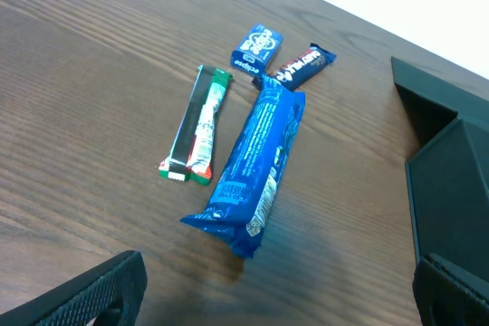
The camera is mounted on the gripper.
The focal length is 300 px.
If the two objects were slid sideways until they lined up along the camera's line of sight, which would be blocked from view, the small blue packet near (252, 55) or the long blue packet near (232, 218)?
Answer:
the small blue packet
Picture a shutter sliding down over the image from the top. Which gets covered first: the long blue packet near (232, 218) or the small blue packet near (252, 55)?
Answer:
the small blue packet
